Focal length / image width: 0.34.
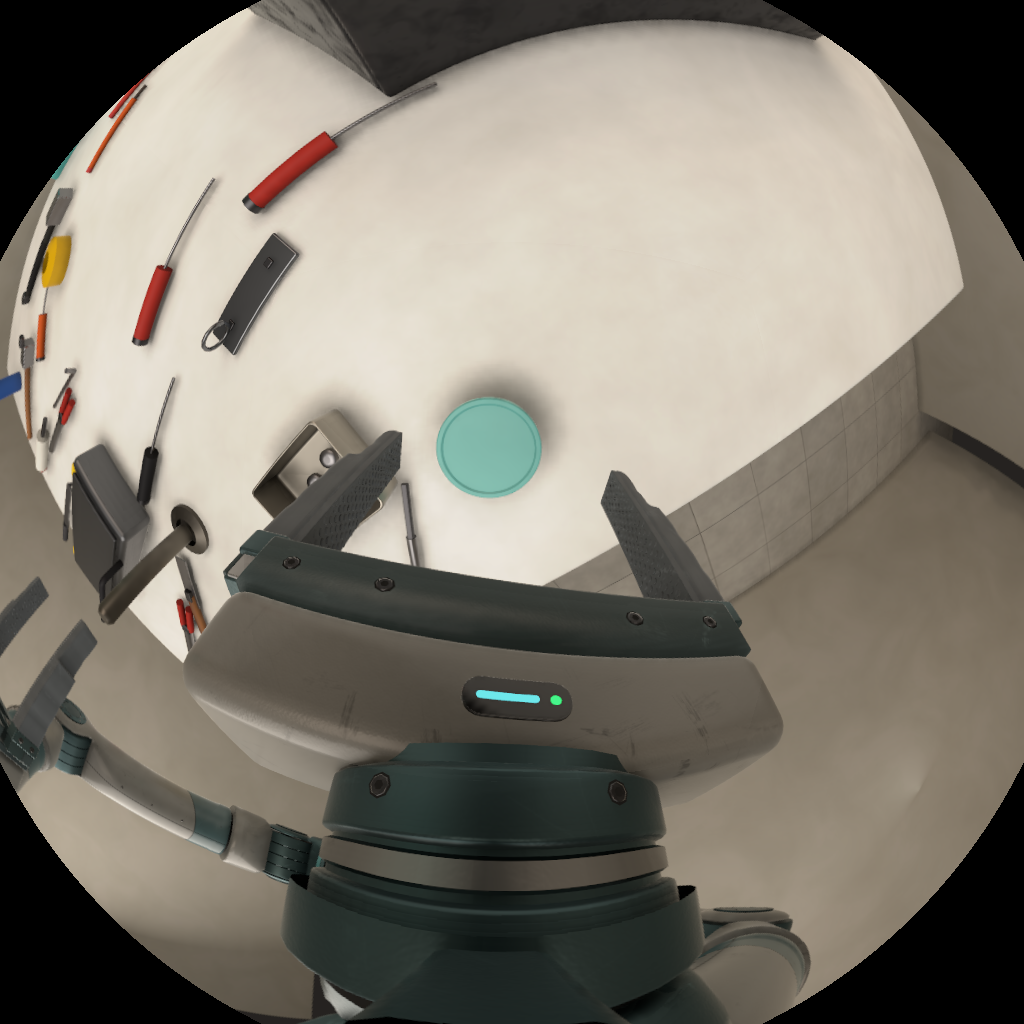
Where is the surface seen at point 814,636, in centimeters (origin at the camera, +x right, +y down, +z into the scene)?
(137.1, 56.4, 105.5)

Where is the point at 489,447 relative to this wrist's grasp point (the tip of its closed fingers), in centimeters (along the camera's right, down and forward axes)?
(-1.8, -3.6, 12.5)

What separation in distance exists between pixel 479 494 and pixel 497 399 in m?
0.100

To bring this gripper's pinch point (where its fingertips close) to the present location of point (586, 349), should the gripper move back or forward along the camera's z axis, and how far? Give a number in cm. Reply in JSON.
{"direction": "forward", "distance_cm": 11.8}

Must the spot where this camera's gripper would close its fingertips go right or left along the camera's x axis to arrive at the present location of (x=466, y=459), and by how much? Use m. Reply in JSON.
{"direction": "left", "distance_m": 0.041}

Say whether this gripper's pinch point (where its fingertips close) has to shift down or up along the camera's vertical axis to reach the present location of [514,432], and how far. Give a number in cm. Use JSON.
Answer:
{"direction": "up", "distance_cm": 5.0}

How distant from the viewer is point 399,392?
34.2 cm

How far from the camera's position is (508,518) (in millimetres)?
421

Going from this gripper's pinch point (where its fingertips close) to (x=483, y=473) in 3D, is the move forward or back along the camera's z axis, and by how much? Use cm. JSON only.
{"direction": "forward", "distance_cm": 13.8}

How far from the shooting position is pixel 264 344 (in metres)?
0.299

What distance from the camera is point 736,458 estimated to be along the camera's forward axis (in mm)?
384

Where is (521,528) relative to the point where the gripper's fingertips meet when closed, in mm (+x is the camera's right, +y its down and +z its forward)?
(16, 48, 221)

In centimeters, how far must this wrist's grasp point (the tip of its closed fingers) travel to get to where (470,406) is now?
13.0

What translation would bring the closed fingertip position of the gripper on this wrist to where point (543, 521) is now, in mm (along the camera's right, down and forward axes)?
(43, 39, 217)

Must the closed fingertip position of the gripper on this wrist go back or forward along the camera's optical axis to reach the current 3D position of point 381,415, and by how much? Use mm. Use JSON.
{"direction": "forward", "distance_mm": 147}

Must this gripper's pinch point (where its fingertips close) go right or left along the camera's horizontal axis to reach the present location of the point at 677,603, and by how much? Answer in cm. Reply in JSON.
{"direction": "right", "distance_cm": 4.9}

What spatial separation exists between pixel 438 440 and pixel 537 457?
0.099 m

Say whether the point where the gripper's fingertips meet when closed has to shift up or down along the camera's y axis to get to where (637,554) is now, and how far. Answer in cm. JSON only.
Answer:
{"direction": "down", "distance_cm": 4.7}

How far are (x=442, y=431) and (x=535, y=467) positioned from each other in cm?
9.8

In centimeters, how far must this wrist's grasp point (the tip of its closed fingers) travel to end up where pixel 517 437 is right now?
12.9
